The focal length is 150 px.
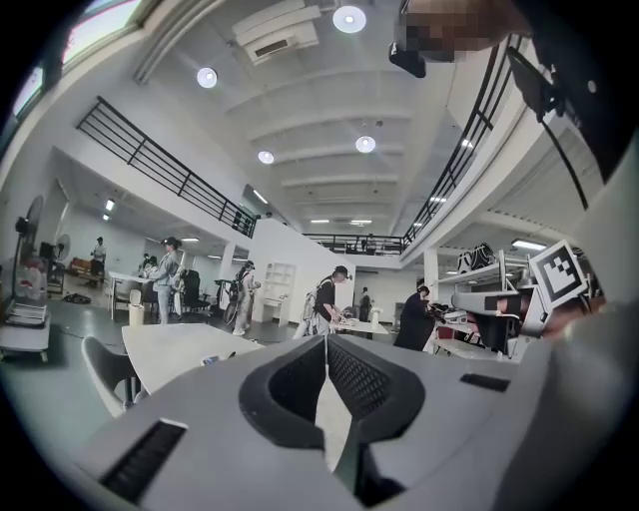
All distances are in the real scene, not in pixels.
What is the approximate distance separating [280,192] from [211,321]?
616.5 cm

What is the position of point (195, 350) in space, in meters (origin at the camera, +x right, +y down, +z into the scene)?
(-0.634, 0.472, 0.548)

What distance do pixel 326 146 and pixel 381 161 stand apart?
82.73 inches

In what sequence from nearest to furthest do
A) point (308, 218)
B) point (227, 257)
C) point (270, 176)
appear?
1. point (227, 257)
2. point (270, 176)
3. point (308, 218)

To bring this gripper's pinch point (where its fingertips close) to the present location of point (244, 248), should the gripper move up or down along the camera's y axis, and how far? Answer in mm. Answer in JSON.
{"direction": "up", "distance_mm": 377}

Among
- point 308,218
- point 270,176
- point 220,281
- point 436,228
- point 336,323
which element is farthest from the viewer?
point 308,218

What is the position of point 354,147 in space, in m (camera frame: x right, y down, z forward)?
(1.164, -3.867, 4.553)

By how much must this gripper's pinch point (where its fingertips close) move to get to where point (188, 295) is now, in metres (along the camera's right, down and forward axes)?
(-3.073, 0.845, 2.625)

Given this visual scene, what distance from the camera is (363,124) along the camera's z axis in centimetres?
353.1

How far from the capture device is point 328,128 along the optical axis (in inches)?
156.97

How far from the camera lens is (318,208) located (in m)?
8.13

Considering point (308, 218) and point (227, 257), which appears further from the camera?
point (308, 218)

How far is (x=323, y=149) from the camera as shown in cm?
483.4

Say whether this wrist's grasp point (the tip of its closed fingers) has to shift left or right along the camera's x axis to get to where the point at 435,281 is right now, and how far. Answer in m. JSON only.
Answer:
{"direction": "right", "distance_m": 2.488}

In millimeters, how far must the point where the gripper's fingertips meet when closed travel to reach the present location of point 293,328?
4296

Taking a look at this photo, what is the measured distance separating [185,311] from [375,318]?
4.53 metres

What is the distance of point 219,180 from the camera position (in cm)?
392.6

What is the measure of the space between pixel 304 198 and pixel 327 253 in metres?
4.35

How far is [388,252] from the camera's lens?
228.39 inches

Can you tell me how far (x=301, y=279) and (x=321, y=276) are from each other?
64.9 centimetres

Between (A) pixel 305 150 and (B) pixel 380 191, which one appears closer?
(A) pixel 305 150

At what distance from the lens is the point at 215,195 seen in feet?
12.87

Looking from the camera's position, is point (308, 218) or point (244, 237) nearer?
point (244, 237)

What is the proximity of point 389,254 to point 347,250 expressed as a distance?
5.609 ft

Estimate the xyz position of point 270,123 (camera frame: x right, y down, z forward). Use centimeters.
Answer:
(-168.5, -436.7, 381.2)

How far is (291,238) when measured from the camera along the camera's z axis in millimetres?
4902

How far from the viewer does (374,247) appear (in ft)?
19.57
